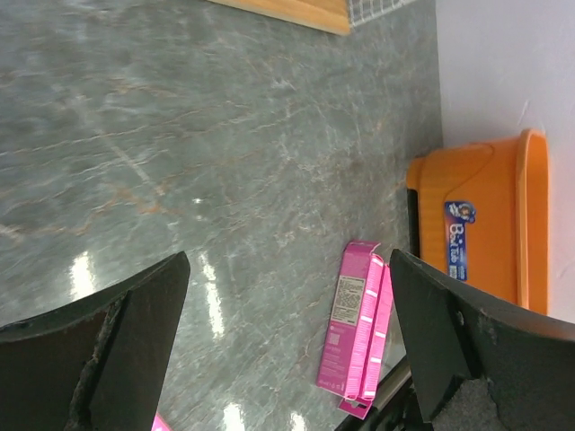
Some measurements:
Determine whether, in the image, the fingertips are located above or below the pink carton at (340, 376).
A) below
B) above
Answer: B
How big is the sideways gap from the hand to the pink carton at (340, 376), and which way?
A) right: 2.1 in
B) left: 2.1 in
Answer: A
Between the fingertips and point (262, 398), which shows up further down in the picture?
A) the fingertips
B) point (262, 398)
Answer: B
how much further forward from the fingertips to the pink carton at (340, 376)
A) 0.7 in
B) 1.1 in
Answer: B
